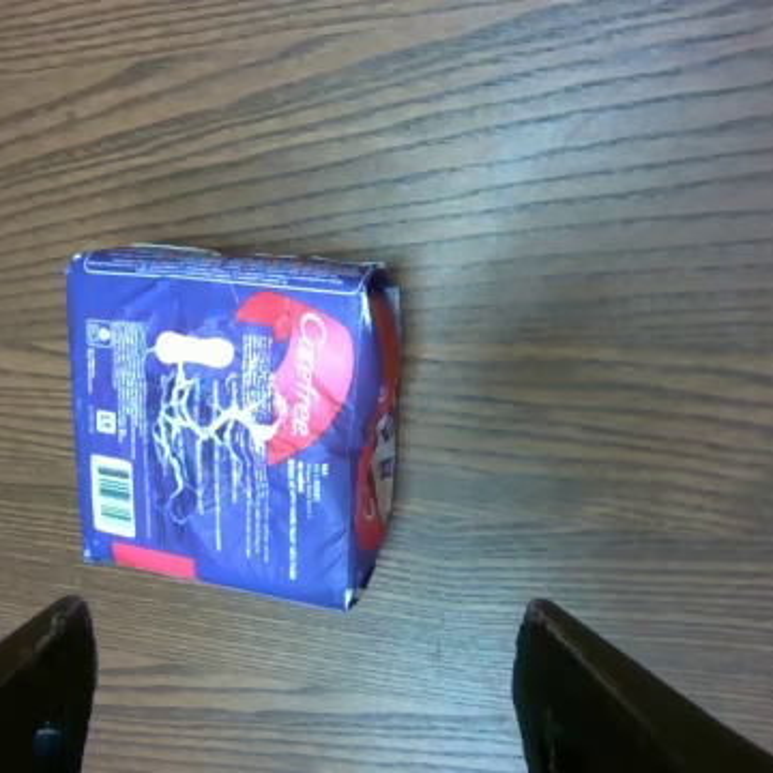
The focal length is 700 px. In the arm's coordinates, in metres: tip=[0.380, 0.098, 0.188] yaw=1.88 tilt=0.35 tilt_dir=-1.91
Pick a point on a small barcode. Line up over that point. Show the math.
Small barcode: pixel (117, 488)
Going straight down, the gripper lands at: (443, 369)
Gap right in the image: about -0.117 m
Gap up in the image: about -0.045 m
Image right, in the arm's axes = (cos(yaw), sin(yaw)) = (cos(1.88), sin(1.88)) = (-0.304, 0.953)
Image up, in the arm's axes = (-sin(yaw), cos(yaw)) = (-0.953, -0.304)
Move = gap right * image right + gap up * image up = -0.117 * (-0.304, 0.953) + (-0.045) * (-0.953, -0.304) = (0.078, -0.098) m
New position = tip + move = (0.380, 0.098) + (0.078, -0.098) = (0.458, 0.000) m
Length of the move = sqrt(0.078^2 + (-0.098)^2) = 0.125 m
Lined up to begin with (within 0.02 m)? 0.125 >= 0.02, so no
